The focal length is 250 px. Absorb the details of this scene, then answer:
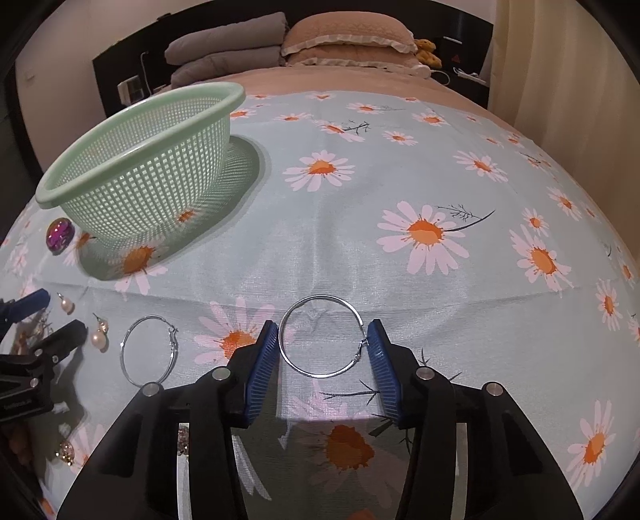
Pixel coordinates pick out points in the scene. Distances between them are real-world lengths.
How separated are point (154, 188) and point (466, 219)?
0.216 m

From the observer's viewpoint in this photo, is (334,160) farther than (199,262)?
Yes

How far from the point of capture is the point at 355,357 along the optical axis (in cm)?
10.8

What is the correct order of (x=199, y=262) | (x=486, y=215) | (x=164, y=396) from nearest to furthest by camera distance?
(x=164, y=396) → (x=199, y=262) → (x=486, y=215)

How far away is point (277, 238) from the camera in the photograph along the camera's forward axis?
0.150m

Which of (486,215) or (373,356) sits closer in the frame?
(373,356)

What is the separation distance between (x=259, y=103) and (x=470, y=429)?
0.477m

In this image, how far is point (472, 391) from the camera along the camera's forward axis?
0.066 metres

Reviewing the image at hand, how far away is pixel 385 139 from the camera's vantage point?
0.241m

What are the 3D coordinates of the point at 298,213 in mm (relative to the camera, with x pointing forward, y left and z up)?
(162, 14, 36)

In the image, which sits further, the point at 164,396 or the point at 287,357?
the point at 287,357

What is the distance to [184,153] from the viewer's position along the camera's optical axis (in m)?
0.123

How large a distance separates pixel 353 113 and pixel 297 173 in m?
0.190

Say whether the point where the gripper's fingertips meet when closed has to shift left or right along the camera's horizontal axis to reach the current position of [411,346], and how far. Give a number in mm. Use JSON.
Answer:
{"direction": "right", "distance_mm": 43}

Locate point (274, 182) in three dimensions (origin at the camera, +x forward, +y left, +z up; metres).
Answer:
(0.186, 0.035, 0.067)

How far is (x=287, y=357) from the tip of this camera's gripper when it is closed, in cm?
2.7

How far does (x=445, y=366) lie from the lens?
0.101m

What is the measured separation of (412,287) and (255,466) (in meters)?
0.117

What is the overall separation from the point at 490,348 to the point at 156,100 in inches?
14.94

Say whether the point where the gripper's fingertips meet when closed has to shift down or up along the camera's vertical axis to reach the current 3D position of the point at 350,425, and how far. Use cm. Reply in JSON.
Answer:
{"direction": "down", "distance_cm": 3.1}

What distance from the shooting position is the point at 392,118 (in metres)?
0.297

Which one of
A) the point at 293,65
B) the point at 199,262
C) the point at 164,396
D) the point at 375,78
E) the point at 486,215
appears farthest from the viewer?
the point at 293,65

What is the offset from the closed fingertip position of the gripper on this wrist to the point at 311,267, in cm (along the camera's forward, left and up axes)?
(0.7, 0.6, 3.6)

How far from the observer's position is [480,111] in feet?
1.576

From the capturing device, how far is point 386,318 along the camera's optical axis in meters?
0.118

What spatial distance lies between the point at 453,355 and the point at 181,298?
0.149 metres

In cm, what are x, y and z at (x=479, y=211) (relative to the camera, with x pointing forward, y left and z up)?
(16.3, -12.8, 4.4)
